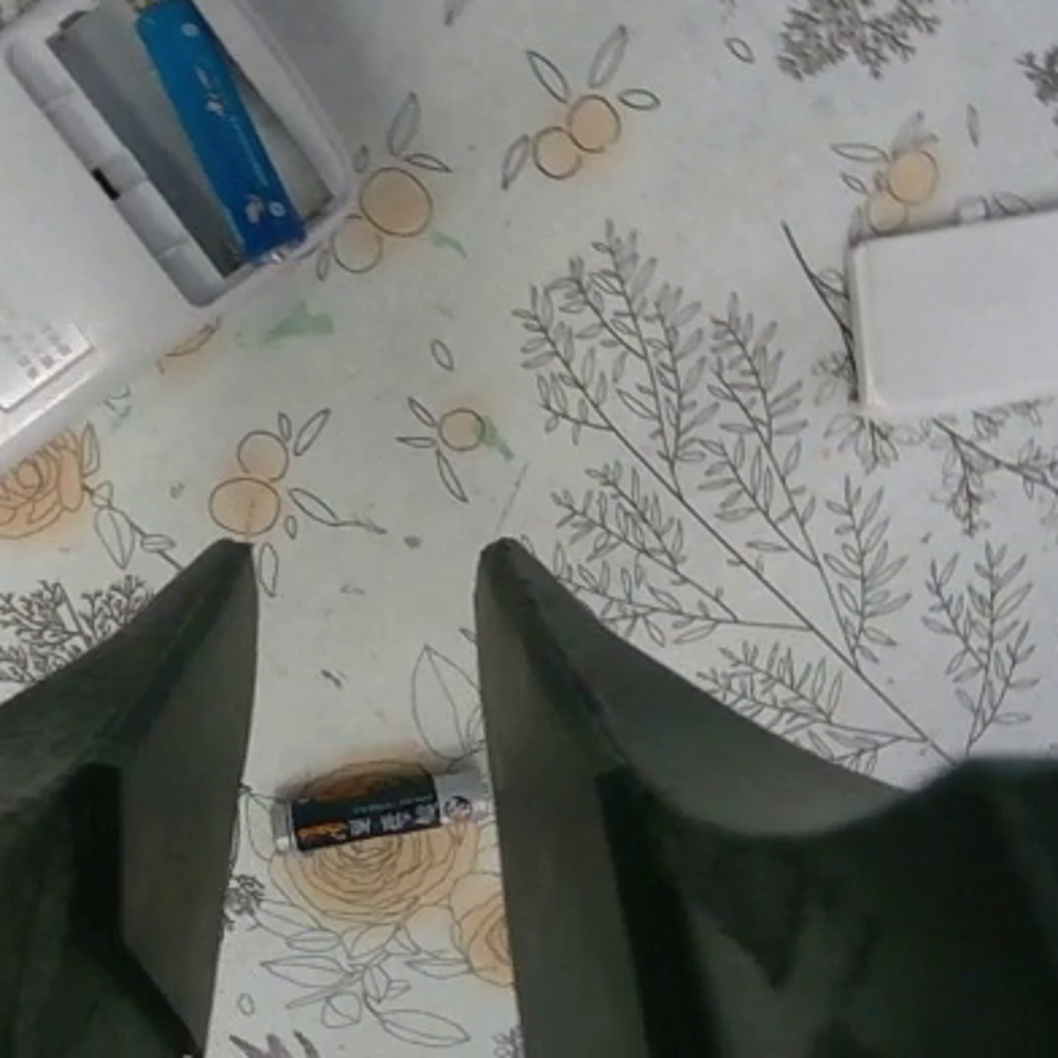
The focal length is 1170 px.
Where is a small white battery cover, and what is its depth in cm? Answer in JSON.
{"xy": [983, 306], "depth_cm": 21.4}
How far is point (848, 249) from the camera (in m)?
0.213
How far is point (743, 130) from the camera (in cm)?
20.6
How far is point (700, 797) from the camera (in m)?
0.069
